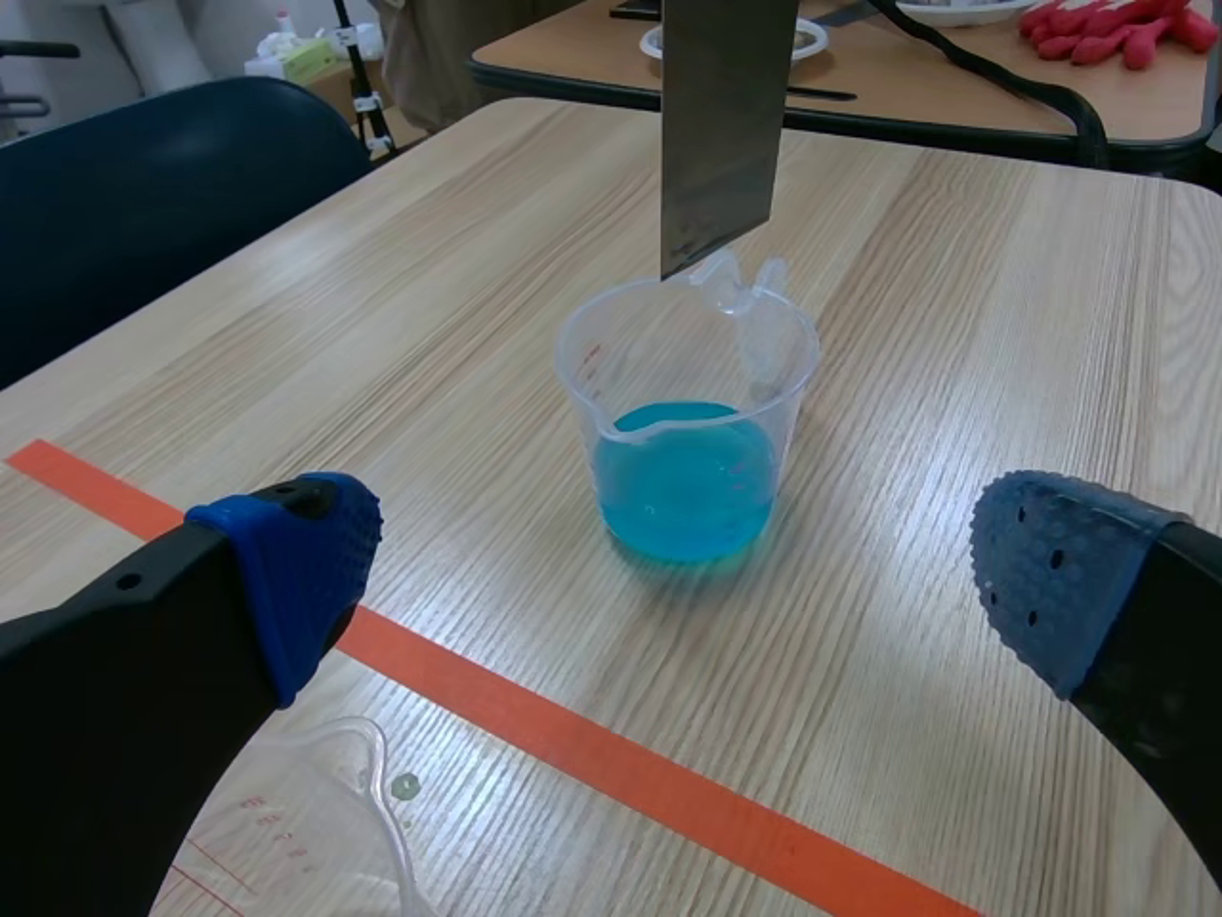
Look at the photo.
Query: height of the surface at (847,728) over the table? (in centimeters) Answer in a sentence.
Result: Its height is 0.0 centimeters.
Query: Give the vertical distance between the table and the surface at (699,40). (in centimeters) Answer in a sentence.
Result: Its height is 19.4 centimeters.
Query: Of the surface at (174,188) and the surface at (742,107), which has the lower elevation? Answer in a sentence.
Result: The surface at (174,188) is lower.
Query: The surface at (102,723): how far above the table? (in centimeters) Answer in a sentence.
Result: Its height is 18.3 centimeters.
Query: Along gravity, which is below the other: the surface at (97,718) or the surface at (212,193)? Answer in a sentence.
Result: The surface at (212,193) is lower.
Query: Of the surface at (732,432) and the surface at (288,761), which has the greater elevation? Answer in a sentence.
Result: It's the surface at (732,432).
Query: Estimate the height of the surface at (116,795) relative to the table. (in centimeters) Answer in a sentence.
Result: It's 17.6 centimeters up.
